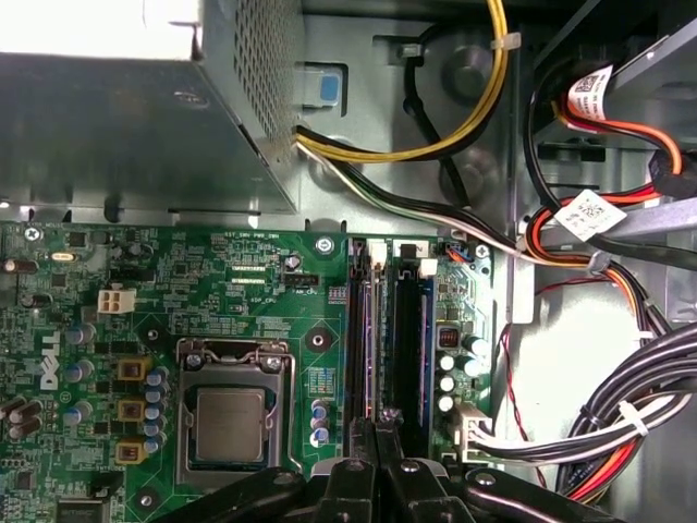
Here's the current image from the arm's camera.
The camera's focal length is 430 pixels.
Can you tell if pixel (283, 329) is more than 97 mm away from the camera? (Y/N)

Y

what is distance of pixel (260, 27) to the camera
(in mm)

101 mm

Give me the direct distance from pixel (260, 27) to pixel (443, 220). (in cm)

11.9 cm

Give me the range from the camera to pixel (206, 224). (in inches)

7.9 in

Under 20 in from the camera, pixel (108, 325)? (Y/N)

Y

